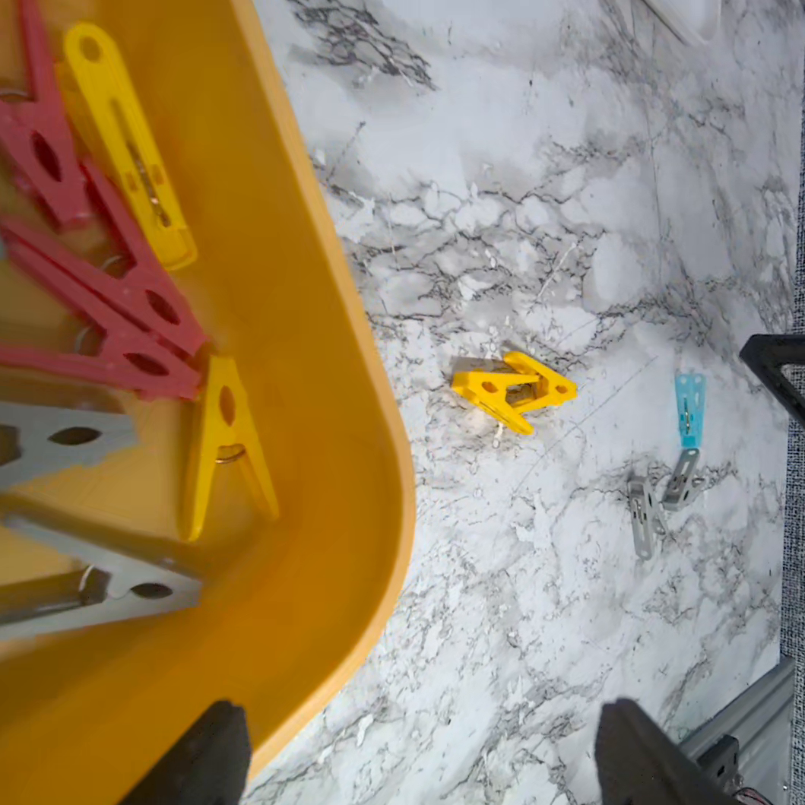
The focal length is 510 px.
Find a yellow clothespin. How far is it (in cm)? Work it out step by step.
Pixel: (102, 100)
Opposite edges: (98, 157), (152, 136)
Apparent span = √((152 − 98)² + (157 − 136)²) = 58 px
Physical span ≈ 1.5 cm
Distance = focal length × physical span / apparent span = 510 × 1.5 / 58 = 13.2 cm
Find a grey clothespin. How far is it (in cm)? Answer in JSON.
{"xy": [66, 439], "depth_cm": 13.5}
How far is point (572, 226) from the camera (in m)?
0.295
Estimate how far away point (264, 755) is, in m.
0.119
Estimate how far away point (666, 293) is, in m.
0.372
